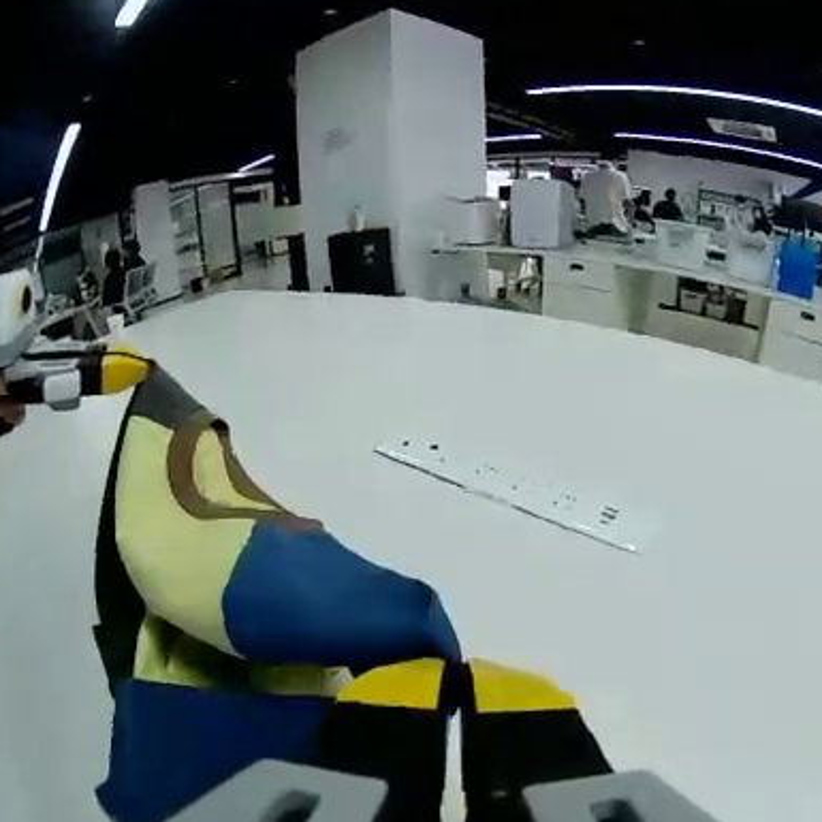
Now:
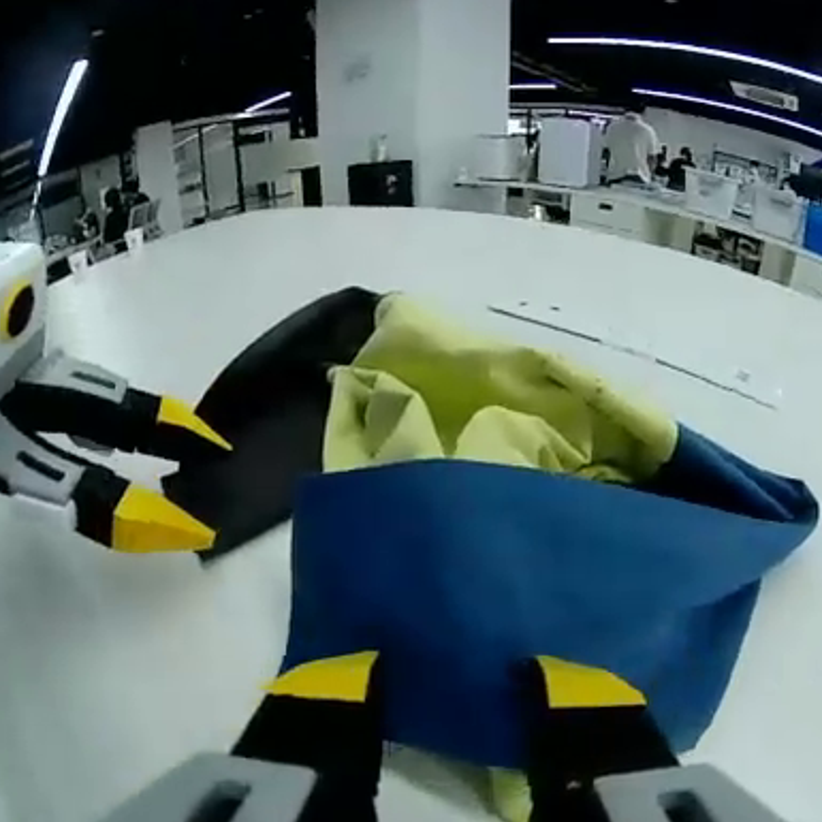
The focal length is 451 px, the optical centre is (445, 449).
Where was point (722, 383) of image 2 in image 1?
[583, 527]
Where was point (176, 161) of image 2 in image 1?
[173, 220]
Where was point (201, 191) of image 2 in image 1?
[198, 251]
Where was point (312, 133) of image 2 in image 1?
[295, 200]
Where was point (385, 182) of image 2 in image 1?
[363, 253]
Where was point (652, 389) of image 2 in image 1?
[492, 547]
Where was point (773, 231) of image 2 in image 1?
[748, 276]
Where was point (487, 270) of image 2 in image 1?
[400, 389]
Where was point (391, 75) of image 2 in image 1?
[367, 141]
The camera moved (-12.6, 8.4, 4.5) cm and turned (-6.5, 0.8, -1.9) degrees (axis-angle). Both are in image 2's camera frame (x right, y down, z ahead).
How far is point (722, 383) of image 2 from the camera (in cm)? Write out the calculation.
In image 1: (583, 527)
Lens distortion: too large to triangulate
Depth ~ 32.7 cm
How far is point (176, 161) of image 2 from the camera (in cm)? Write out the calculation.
In image 1: (173, 220)
Lens distortion: too large to triangulate
Depth ~ 434.2 cm
